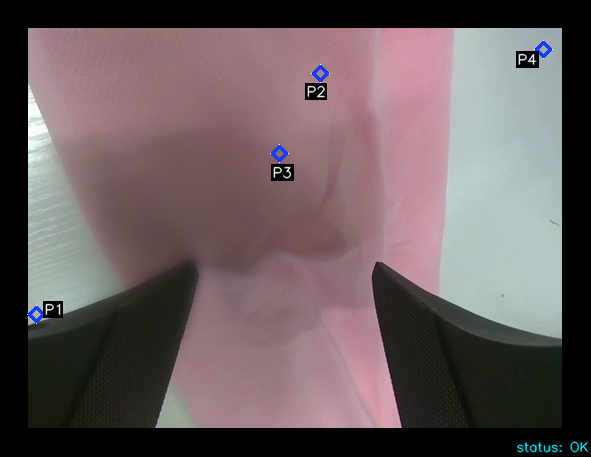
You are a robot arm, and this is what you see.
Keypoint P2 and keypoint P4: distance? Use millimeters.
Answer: Close to 146 mm.
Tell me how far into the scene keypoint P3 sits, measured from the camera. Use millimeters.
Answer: It's roughly 144 mm from the lens.
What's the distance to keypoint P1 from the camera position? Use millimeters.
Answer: Roughly 133 mm from the viewpoint.
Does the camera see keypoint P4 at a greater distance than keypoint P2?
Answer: Yep
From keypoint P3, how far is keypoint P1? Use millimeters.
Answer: I get 121 mm.
